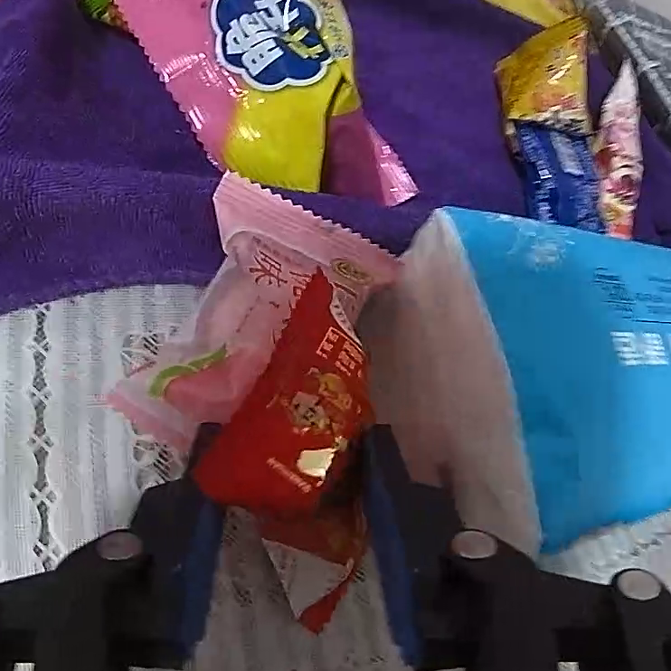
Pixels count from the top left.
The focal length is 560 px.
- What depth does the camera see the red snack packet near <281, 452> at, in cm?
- 10.3 cm
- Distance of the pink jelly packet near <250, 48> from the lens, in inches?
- 5.5 in
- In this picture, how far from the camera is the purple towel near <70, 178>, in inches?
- 4.9 in
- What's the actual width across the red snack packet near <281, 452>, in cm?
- 2.3 cm
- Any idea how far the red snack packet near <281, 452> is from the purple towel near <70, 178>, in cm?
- 8.1 cm
